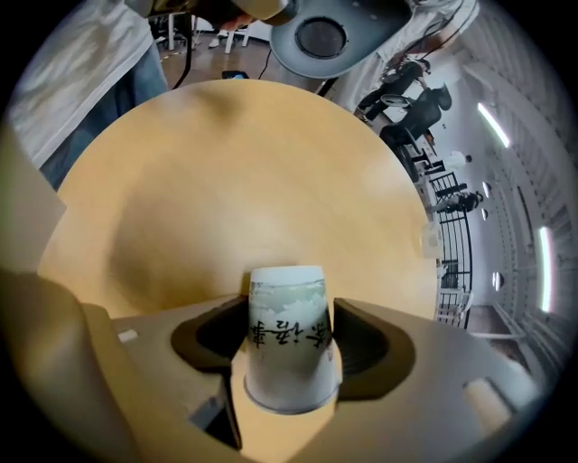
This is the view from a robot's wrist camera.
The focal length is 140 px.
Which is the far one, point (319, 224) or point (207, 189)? point (319, 224)
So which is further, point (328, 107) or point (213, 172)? point (328, 107)
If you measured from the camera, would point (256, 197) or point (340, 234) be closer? point (256, 197)
